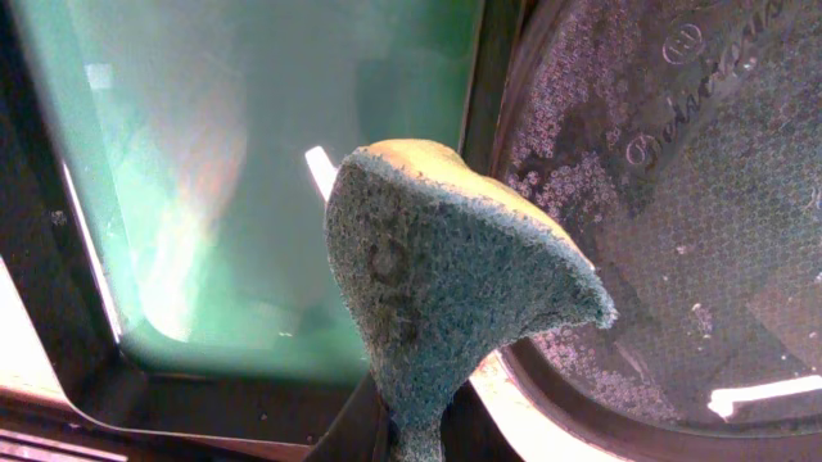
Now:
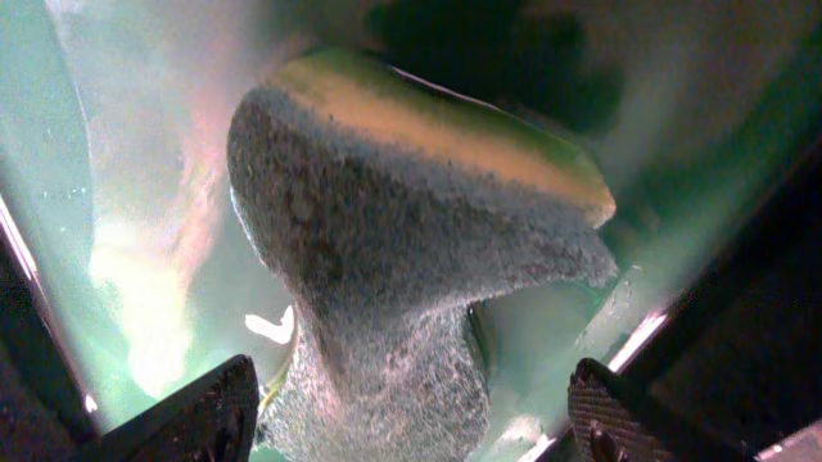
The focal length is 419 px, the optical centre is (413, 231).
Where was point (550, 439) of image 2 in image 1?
hidden
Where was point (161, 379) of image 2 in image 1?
[157, 264]
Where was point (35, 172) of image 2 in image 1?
[66, 84]
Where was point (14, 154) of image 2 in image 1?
[54, 72]
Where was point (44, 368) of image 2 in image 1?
[72, 252]
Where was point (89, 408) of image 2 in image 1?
[105, 306]
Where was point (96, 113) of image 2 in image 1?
[102, 31]
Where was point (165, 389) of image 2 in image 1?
[160, 275]
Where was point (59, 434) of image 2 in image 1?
[84, 318]
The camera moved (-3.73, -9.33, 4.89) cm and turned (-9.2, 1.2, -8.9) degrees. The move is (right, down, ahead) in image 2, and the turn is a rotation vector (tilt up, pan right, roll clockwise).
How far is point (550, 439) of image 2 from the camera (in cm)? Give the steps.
Same point in image 1: hidden, so can't triangulate
Depth by eye ≈ 15.1 cm
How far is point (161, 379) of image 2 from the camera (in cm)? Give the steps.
Same point in image 1: (157, 264)
Lens distortion: small
Without the rotation = (157, 264) rotated by (9.2, -1.2, 8.9) degrees = (146, 155)
Shift in y = 155 − 379 = -224 px
Pixels from centre = 155 − 231 = -76 px
Depth = (focal length × move down − pixels from centre × move ahead) / shift = (419 × (-9.33) − (-76) × 4.89) / (-224) = (-3909.27 − (-371.64)) / (-224) = -3537.63 / (-224) = 15.8 cm
